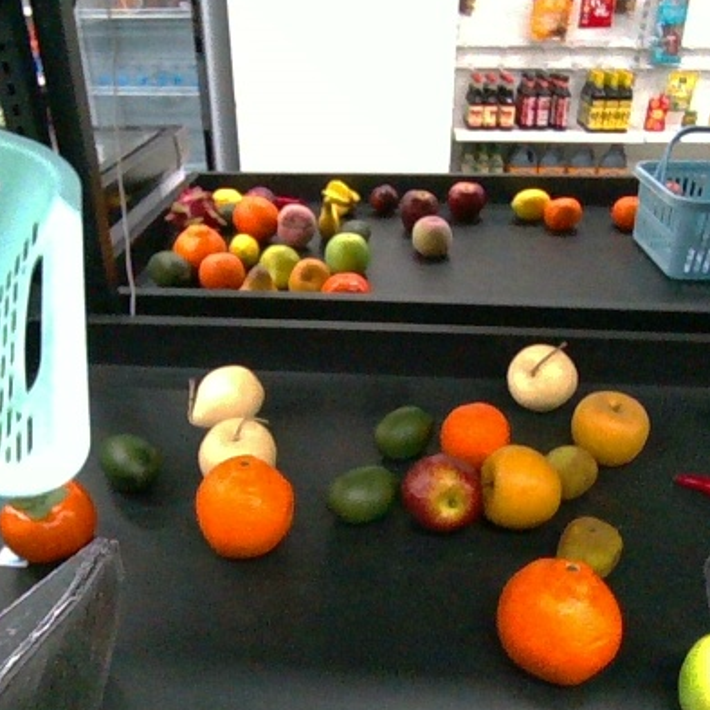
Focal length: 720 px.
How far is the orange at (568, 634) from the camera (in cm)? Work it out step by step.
Real size ≈ 9.8 cm
Endpoints: (520, 569), (597, 673)
Size in pixels = √((597 − 520)² + (673 − 569)²) = 129 px
Depth = focal length × real size ÷ size in pixels = 720 × 9.8 ÷ 129 = 54.7 cm
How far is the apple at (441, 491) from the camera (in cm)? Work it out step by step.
Real size ≈ 7.8 cm
Endpoints: (402, 491), (480, 491)
Size in pixels = 480 − 402 = 78 px
Depth = focal length × real size ÷ size in pixels = 720 × 7.8 ÷ 78 = 72.0 cm
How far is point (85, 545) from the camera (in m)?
0.71
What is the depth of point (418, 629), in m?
0.64
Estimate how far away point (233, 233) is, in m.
1.59
